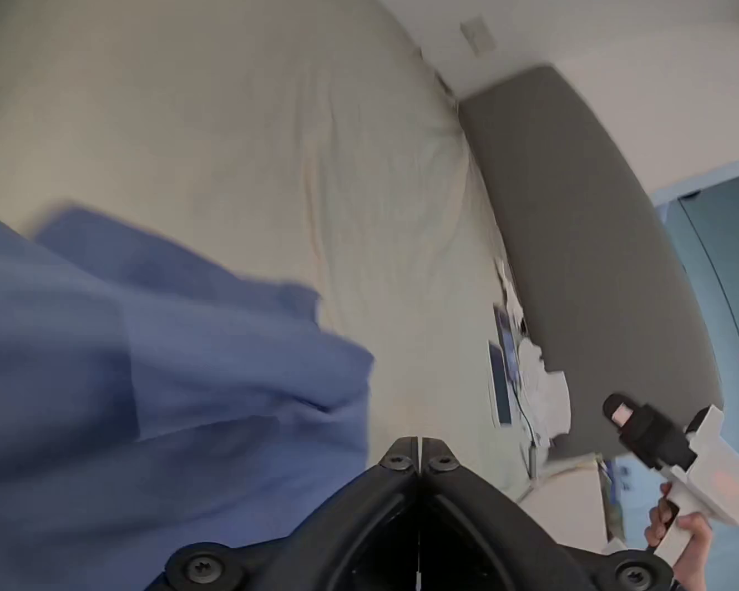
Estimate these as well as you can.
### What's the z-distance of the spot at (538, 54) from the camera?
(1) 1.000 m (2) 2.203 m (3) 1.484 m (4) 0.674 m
1

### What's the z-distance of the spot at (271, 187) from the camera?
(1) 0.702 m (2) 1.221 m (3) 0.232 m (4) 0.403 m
3

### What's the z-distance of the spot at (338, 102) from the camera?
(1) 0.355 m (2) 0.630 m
1

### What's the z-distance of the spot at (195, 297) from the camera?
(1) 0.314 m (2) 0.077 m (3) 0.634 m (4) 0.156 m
4

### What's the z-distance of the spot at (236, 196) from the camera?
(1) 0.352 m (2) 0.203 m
2

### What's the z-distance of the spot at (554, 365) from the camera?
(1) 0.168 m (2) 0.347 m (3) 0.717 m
3

